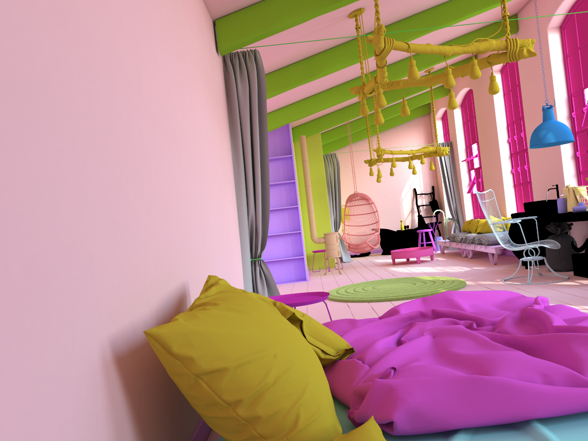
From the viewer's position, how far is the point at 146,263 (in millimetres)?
1983

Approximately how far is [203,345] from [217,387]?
14 centimetres

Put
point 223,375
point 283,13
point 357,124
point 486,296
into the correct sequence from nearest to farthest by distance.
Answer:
point 223,375 → point 486,296 → point 283,13 → point 357,124

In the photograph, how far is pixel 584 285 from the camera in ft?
18.8

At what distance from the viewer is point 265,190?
193 inches

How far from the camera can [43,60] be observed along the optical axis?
4.42 ft

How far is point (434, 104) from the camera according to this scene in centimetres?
1405

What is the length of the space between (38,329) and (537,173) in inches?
340

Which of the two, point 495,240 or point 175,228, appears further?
point 495,240

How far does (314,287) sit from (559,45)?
5.20 m

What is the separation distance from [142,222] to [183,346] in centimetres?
63

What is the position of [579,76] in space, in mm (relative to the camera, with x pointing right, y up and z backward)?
(4055, 2130, -7243)

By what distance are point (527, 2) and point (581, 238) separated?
12.5ft

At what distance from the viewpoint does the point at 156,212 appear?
220 cm

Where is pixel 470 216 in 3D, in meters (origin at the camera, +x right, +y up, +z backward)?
(4.32, 0.24, -12.46)

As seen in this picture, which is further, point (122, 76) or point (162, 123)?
point (162, 123)

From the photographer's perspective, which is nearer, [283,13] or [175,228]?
[175,228]

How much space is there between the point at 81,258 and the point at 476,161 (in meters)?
12.2

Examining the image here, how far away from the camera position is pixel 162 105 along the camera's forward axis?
250 cm

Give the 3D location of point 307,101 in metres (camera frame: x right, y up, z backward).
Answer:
(0.23, 2.10, -8.57)

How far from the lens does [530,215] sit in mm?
7312

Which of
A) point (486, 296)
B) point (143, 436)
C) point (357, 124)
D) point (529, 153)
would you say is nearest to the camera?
point (143, 436)

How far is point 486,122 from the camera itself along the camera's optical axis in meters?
10.4
